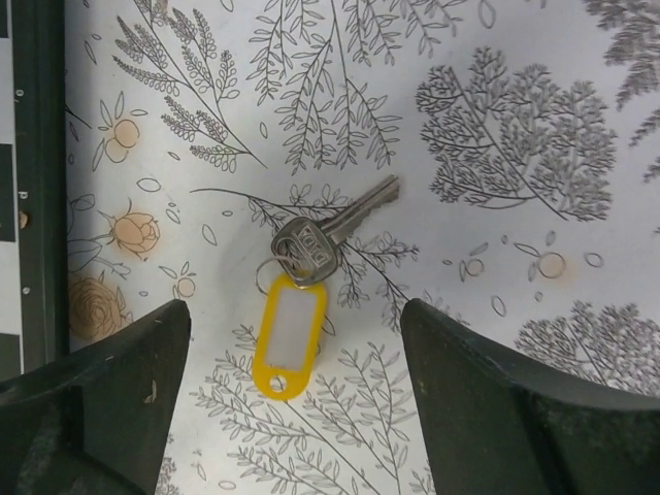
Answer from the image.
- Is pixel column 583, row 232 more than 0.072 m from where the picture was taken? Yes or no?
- yes
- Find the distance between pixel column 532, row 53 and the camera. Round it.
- The distance between the lens and pixel column 532, row 53 is 0.15 m.
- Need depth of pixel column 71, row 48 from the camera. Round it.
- From the lens, pixel column 71, row 48 is about 0.16 m away.
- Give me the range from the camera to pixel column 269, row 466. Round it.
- The camera sees pixel column 269, row 466 at a depth of 0.18 m.
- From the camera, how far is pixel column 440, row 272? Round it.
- Measured from the camera, pixel column 440, row 272 is 0.17 m away.
